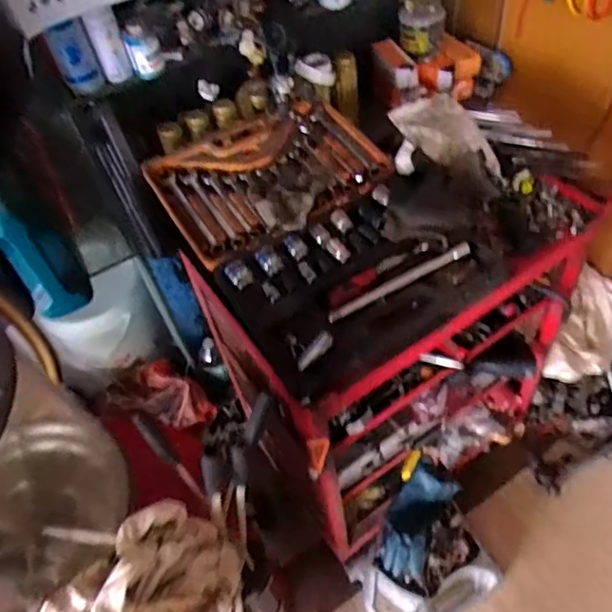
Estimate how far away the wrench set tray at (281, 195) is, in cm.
109.8
